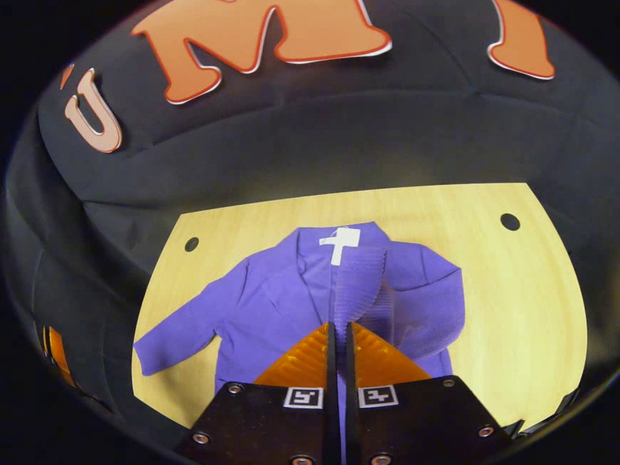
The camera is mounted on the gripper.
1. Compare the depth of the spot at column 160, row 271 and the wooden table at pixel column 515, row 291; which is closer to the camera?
wooden table at pixel column 515, row 291
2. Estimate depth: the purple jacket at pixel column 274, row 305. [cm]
39.1
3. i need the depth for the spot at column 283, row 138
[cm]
39.5
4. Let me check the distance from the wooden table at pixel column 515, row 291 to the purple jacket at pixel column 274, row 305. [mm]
471
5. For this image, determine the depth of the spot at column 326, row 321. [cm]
34.6
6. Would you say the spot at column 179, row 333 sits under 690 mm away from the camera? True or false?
True.
